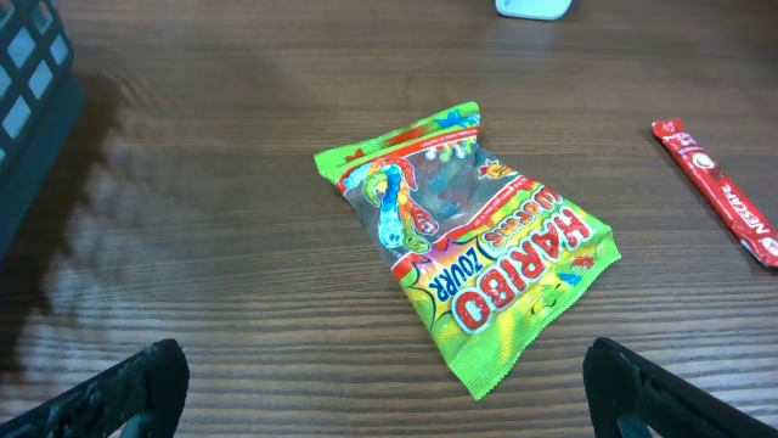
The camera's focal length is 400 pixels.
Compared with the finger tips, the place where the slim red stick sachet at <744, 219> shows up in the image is higher.
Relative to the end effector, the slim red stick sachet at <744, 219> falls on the right.
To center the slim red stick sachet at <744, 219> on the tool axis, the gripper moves 27.7 cm to the right and 6.2 cm down.
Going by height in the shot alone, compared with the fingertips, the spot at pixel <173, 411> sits lower.
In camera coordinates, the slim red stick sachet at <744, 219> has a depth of 30.5 cm.
